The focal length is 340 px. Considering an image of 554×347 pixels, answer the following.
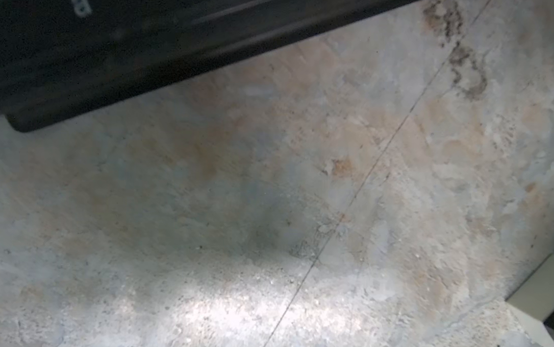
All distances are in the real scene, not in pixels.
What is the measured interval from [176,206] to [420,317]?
11.8cm

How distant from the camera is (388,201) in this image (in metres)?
0.140

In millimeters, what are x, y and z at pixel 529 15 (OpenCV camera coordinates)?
(99, -57, 143)

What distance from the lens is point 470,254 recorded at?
15.2 cm

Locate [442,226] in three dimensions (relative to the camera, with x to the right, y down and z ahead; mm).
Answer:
(72, 22, 147)

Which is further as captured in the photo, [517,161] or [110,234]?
[517,161]

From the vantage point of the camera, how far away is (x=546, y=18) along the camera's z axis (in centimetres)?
14.5

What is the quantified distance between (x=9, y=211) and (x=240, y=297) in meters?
0.083

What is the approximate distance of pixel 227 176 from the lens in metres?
0.126

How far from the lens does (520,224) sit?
0.155 metres

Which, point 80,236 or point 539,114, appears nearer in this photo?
point 80,236

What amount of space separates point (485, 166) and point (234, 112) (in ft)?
0.354

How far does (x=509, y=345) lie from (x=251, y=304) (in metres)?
0.137

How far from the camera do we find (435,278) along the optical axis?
149mm

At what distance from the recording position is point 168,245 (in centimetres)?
12.5

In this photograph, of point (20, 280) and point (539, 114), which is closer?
point (20, 280)

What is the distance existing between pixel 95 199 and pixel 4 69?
0.172 ft

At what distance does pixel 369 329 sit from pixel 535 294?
0.082 meters

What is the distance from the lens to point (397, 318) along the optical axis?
0.148m

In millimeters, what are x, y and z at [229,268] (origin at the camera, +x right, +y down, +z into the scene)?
(-19, 35, 130)

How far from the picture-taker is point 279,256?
13.4 cm
